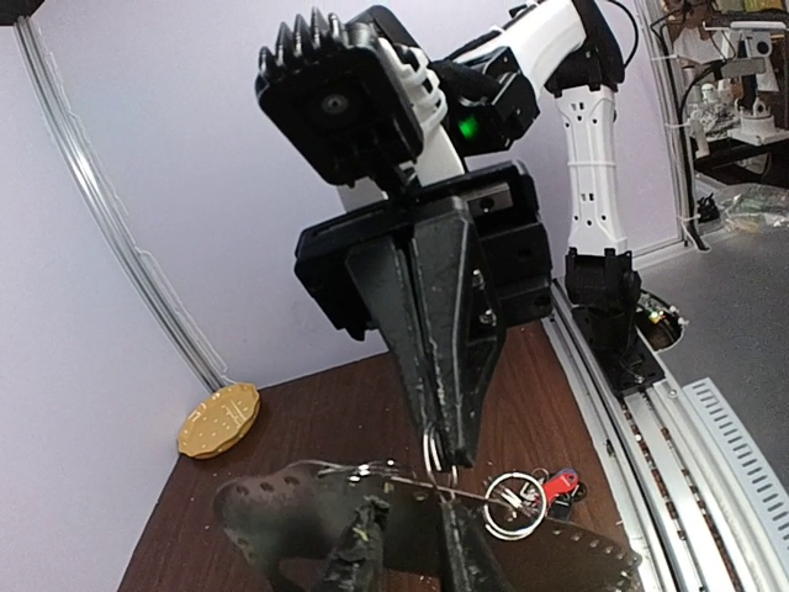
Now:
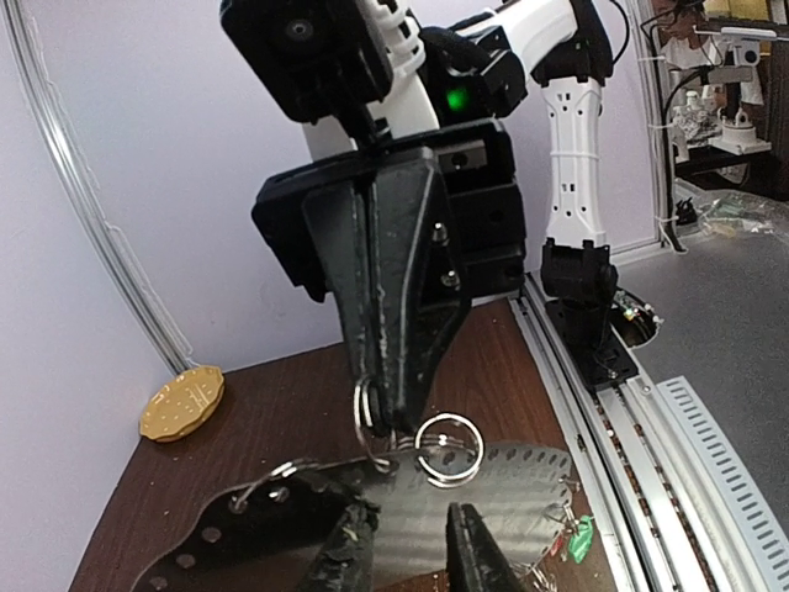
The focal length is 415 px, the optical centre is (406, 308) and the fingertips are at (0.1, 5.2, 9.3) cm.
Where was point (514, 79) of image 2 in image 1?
[525, 101]
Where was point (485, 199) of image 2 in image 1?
[513, 238]
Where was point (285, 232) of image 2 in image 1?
[327, 284]
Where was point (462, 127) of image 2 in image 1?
[486, 172]
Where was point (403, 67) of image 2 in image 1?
[429, 121]
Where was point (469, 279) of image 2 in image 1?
[503, 313]
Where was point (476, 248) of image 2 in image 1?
[507, 282]
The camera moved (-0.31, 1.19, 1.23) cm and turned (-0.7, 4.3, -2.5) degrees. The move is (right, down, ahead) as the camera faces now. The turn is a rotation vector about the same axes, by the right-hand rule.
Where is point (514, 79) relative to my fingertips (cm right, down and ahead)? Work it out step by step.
Same point in image 1: (525, 101)
Lens distortion: too large to triangulate
Depth by eye: about 23.0 cm
Right of the camera: about 6.9 cm
Down from the camera: about -14.5 cm
Offset = (right, down, depth) - fingertips = (6.9, -14.5, 23.0) - (0.1, 5.2, 9.3) = (6.8, -19.7, 13.7) cm
Would closing now pinch that exact spot? no
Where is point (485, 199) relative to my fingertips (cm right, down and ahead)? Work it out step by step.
Same point in image 1: (513, 238)
Lens distortion: too large to triangulate
Depth by eye: about 14.6 cm
Right of the camera: about 2.9 cm
Down from the camera: about -4.0 cm
Offset = (right, down, depth) - fingertips = (2.9, -4.0, 14.6) - (0.1, 5.2, 9.3) = (2.8, -9.2, 5.3) cm
Would closing now pinch that exact spot? no
